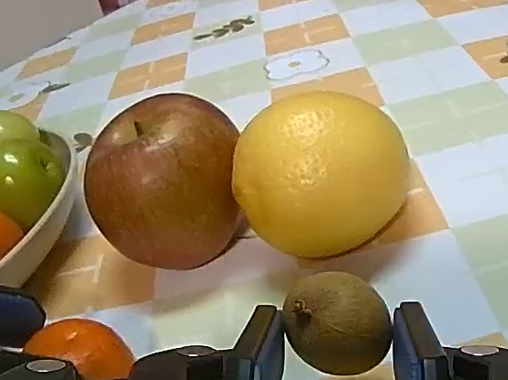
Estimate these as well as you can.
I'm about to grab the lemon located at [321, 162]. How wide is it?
5.8cm
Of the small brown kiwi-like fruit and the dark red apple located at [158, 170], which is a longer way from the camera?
the dark red apple
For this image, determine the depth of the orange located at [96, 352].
18.6cm
